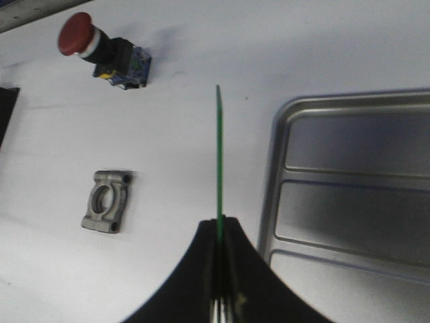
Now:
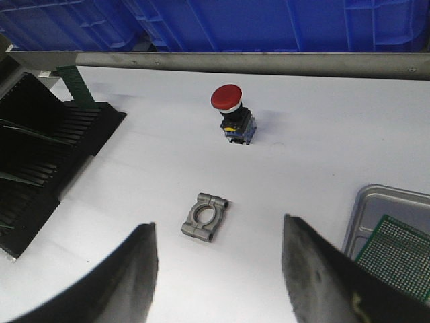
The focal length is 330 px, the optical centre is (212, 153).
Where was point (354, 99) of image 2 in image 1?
out of view
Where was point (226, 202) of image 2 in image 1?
[125, 175]
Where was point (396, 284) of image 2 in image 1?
[340, 243]
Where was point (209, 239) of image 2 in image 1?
[114, 230]
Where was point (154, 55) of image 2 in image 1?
[25, 1]
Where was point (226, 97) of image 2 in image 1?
[72, 35]
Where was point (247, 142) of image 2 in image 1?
[143, 84]
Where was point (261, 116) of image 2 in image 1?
[155, 40]
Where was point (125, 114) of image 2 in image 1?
[17, 89]
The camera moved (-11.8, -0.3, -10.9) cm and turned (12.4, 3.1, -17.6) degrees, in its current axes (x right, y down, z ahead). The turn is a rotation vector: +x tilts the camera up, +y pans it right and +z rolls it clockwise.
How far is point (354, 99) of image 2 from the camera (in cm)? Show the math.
Same point in image 1: out of view, so can't triangulate
Depth by eye ≈ 41.7 cm
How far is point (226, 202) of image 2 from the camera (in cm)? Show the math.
Same point in image 1: (125, 175)
Lens distortion: small
Corrected for the turn = (125, 175) rotated by (-12.4, -3.1, 17.6) degrees = (89, 217)
Disparity in x = 89 − 226 = -137 px
Pixels from centre = 89 − 212 = -123 px
Depth = (focal length × move right − pixels from centre × move ahead) ÷ disparity = (330 × (-11.8) − (-123) × (-10.9)) ÷ (-137) = (-3894 − 1340.7) ÷ (-137) = -5234.7 ÷ (-137) = 38.2 cm
